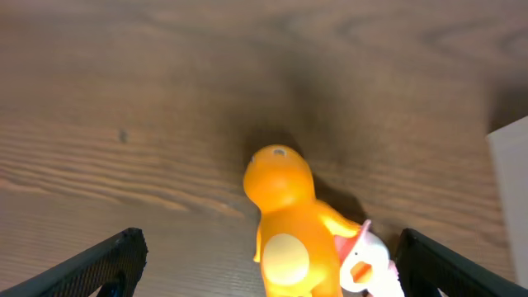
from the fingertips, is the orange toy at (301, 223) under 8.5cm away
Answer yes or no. No
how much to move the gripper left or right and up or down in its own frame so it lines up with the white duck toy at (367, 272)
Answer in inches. Go 3.3in right and 4.5in down.
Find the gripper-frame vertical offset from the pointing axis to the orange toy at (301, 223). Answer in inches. Move 3.0in down.
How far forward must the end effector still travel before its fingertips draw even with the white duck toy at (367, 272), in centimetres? About 7.9cm, forward only.
